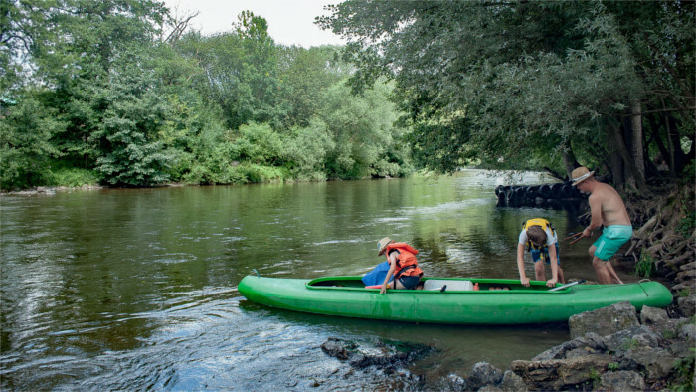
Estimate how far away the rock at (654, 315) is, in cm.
473.8
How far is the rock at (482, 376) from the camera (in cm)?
425.8
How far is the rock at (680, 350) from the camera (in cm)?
362.1
